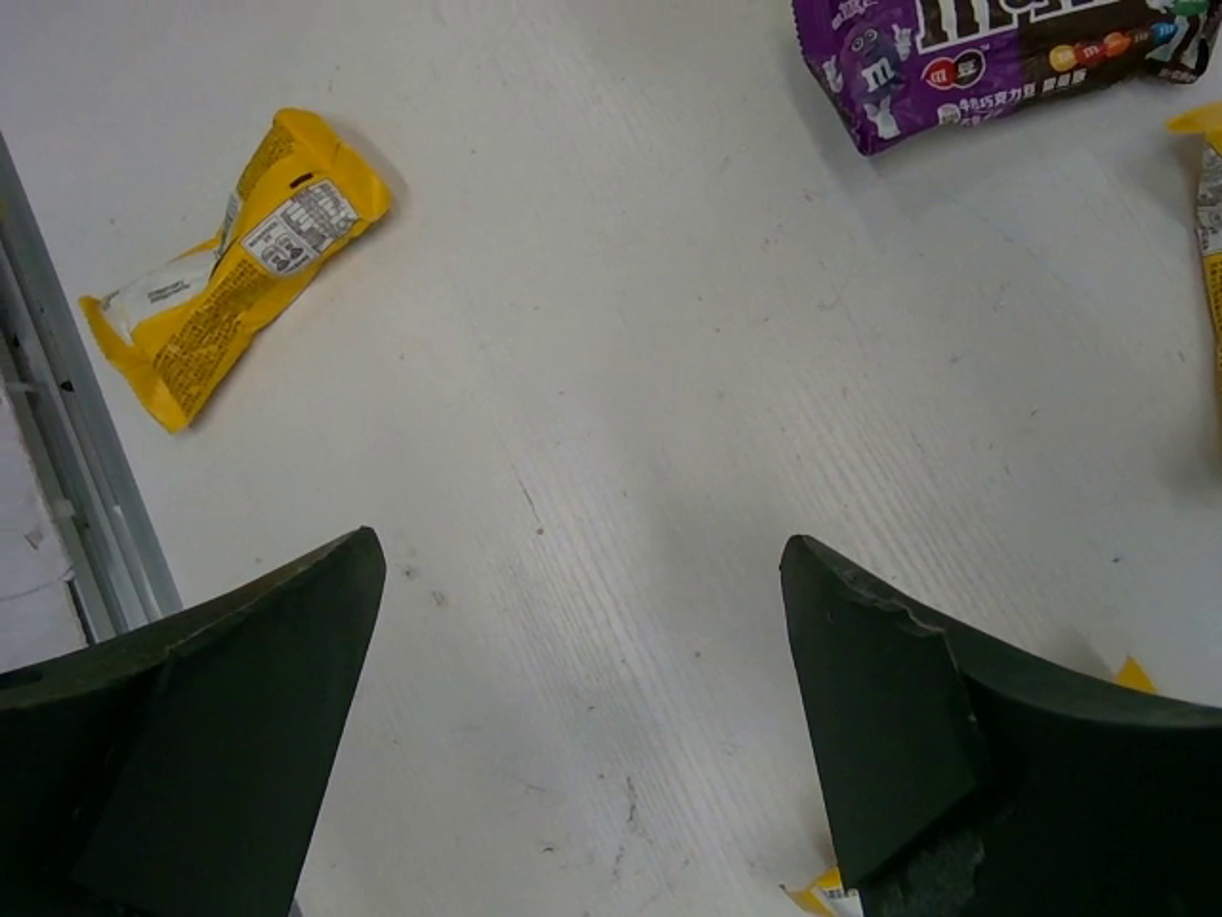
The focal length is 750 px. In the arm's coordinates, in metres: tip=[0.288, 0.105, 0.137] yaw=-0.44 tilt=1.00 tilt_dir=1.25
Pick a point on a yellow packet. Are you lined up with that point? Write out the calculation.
Yellow packet: pixel (176, 329)
Spot straight below the gripper: (658, 550)
Error right in the image: about -0.188 m
Error up in the image: about 0.085 m
Image right, in the arm's axes = (cos(yaw), sin(yaw)) = (cos(-0.44), sin(-0.44)) = (0.905, -0.426)
Image up, in the arm's axes = (-sin(yaw), cos(yaw)) = (0.426, 0.905)
Move = error right * image right + error up * image up = -0.188 * (0.905, -0.426) + 0.085 * (0.426, 0.905) = (-0.134, 0.157) m
Target = tip + move = (0.288, 0.105) + (-0.134, 0.157) = (0.154, 0.262) m
Length of the move = sqrt((-0.134)^2 + 0.157^2) = 0.206 m
Lined up (within 0.02 m)? 0.206 >= 0.02, so no
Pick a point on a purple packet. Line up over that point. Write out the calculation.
Purple packet: pixel (905, 67)
Spot straight below the gripper: (658, 550)
Error right in the image: about 0.084 m
Error up in the image: about 0.152 m
Image right, in the arm's axes = (cos(yaw), sin(yaw)) = (cos(-0.44), sin(-0.44)) = (0.905, -0.426)
Image up, in the arm's axes = (-sin(yaw), cos(yaw)) = (0.426, 0.905)
Move = error right * image right + error up * image up = 0.084 * (0.905, -0.426) + 0.152 * (0.426, 0.905) = (0.141, 0.102) m
Target = tip + move = (0.288, 0.105) + (0.141, 0.102) = (0.429, 0.207) m
Length of the move = sqrt(0.141^2 + 0.102^2) = 0.174 m
Lined up before the move (within 0.02 m)? 0.174 >= 0.02, so no
